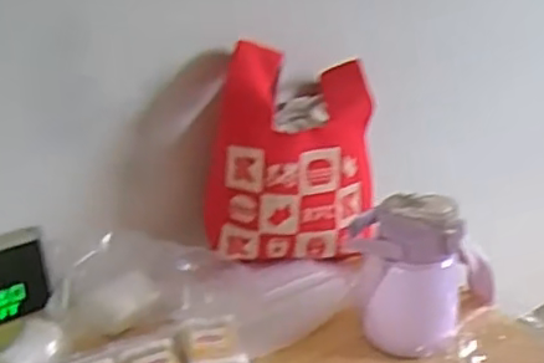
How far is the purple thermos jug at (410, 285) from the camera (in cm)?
83.1
